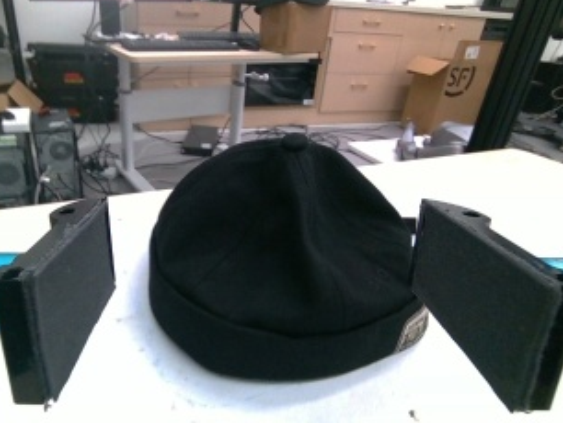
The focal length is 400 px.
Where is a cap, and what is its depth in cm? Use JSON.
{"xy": [286, 304], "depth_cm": 21.1}
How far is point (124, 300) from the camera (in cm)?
27.5
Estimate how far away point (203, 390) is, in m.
0.216
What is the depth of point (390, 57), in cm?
295.9
